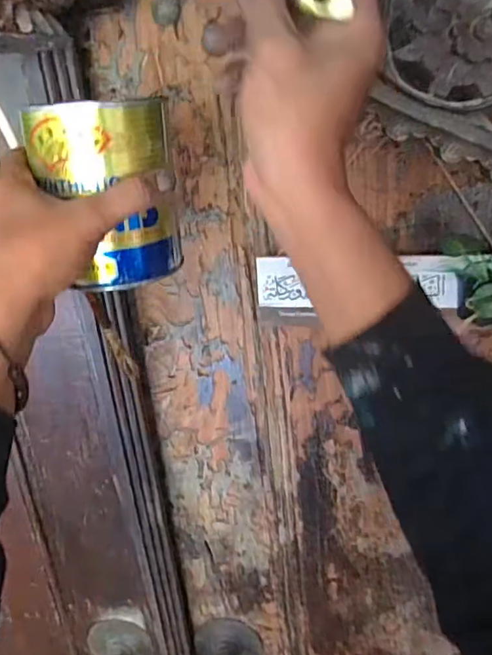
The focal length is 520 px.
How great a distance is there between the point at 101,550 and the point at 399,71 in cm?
64.9

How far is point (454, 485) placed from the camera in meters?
0.27

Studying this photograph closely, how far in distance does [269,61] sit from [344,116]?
0.150 ft

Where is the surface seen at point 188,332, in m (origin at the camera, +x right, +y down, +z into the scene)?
(-0.063, 0.004, 0.575)

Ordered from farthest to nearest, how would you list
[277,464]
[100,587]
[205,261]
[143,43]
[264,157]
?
[100,587]
[277,464]
[205,261]
[143,43]
[264,157]

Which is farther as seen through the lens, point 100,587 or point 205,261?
point 100,587

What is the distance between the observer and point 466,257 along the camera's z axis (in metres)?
0.47

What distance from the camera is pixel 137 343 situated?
584mm

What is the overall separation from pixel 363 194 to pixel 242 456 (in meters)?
0.33

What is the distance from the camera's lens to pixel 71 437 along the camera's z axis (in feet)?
2.08

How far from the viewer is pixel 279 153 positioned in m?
0.26

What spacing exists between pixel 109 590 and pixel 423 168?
657 mm

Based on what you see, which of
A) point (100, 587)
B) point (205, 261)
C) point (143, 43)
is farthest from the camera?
point (100, 587)

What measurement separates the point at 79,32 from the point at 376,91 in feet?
0.96

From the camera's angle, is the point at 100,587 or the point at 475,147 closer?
the point at 475,147

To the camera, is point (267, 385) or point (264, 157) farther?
point (267, 385)

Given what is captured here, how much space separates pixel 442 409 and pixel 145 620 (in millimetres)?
622

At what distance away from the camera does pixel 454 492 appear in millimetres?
272

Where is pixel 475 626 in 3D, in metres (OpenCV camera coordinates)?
(0.118, 0.153, 0.283)

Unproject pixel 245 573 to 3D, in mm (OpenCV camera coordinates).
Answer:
(-2, 317, 701)

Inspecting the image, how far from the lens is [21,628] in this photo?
77.2 centimetres

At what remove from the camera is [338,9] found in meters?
0.26

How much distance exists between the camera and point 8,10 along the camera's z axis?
1.150ft
